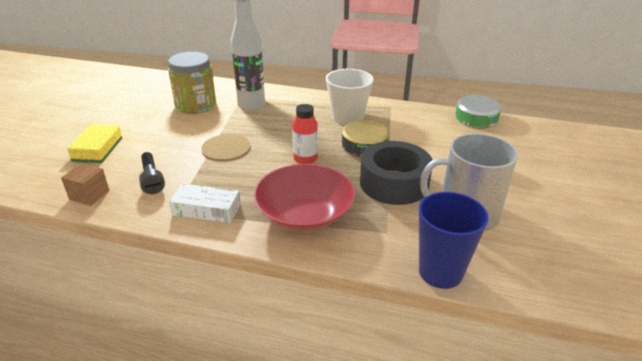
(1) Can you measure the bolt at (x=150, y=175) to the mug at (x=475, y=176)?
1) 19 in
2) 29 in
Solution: 1)
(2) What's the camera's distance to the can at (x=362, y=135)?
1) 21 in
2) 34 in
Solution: 2)
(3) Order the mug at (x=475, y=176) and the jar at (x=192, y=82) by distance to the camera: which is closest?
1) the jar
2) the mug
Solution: 2)
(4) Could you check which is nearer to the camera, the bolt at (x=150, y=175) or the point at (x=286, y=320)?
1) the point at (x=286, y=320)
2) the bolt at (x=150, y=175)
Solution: 2)
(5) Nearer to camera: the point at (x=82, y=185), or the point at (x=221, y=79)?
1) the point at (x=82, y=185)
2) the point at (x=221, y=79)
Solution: 1)
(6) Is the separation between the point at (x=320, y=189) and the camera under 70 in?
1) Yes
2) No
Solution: 1)
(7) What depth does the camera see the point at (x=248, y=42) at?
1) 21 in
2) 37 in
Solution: 2)
